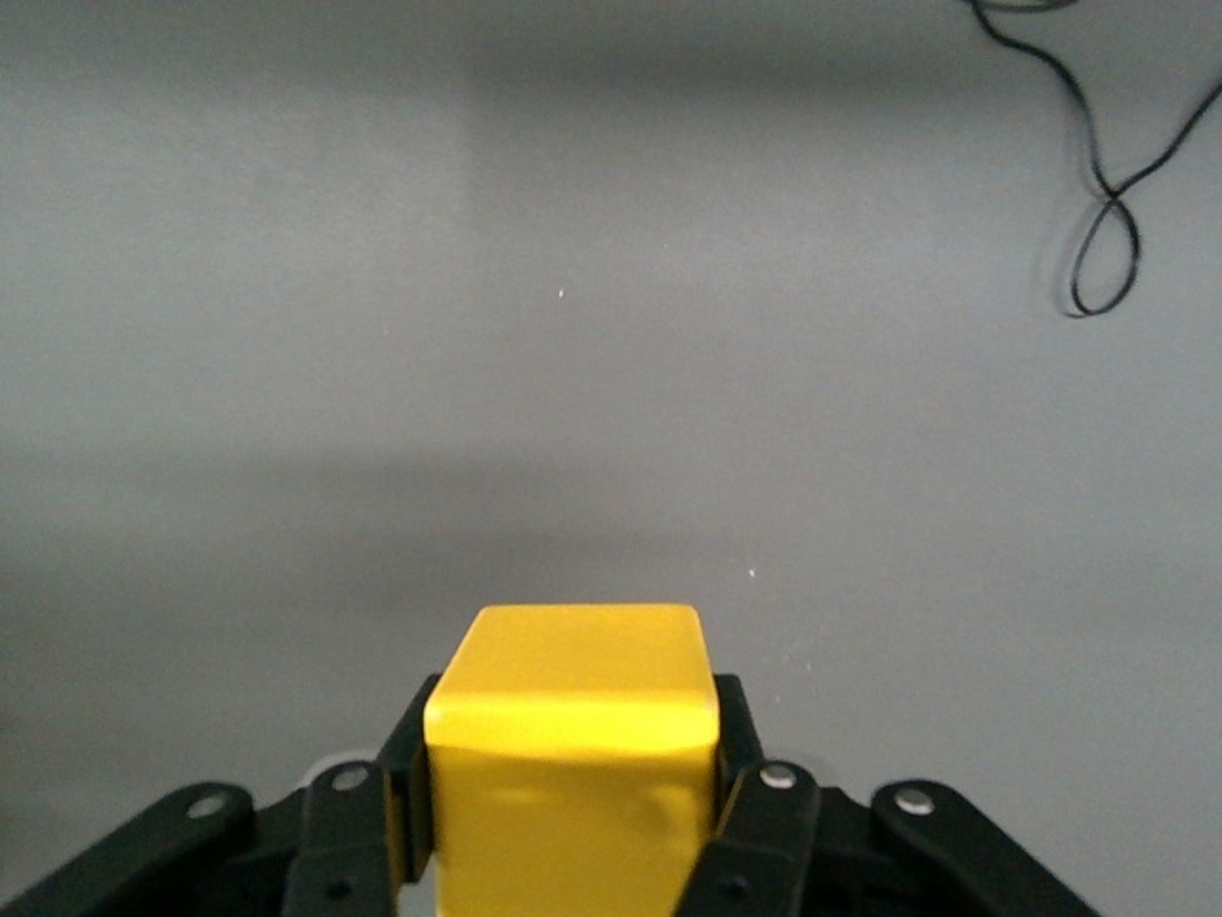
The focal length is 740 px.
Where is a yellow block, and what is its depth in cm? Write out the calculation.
Pixel: (569, 715)
Opposite edges: (430, 761), (713, 761)
Size in pixels = 713 − 430 = 283 px
True size ≈ 4.7 cm
Distance from the camera = focal length × true size / size in pixels = 740 × 4.7 / 283 = 12.3 cm
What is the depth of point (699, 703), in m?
0.121
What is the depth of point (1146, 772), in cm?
54.9
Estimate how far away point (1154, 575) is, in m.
0.513
